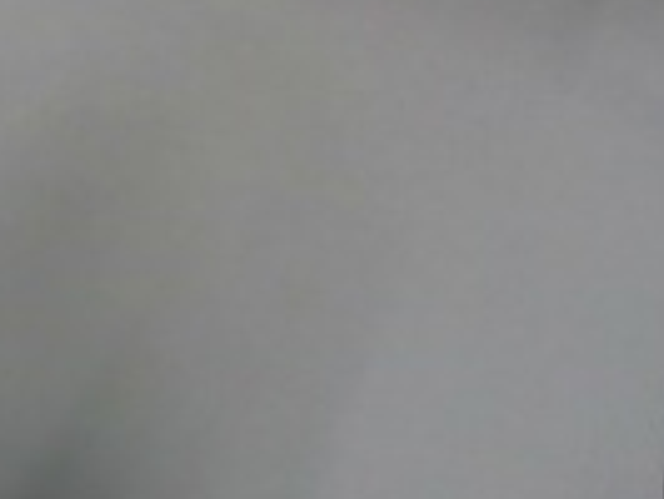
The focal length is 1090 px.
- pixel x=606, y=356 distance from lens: 22 centimeters
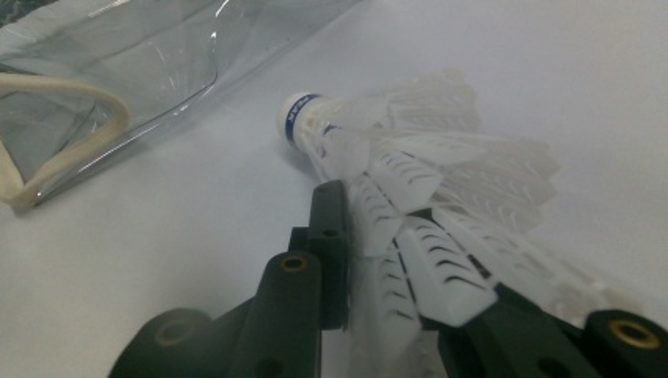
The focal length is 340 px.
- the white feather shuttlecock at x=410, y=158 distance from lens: 10 centimeters
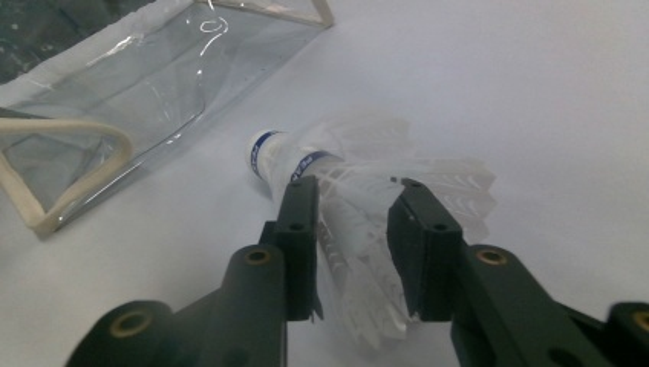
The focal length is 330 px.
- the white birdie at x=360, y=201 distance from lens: 12 centimeters
